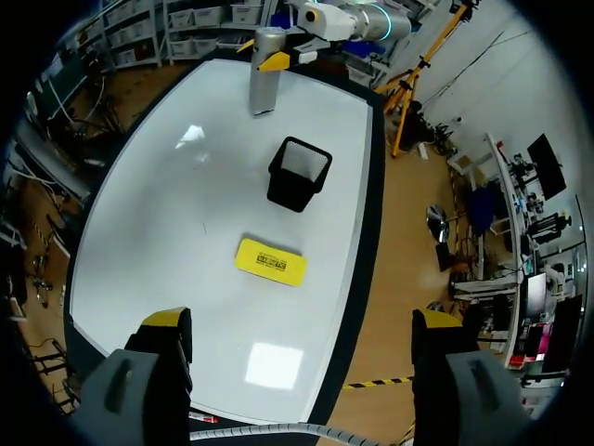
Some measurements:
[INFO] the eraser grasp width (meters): 0.049
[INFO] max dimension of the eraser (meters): 0.111
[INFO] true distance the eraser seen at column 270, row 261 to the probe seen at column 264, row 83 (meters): 0.302
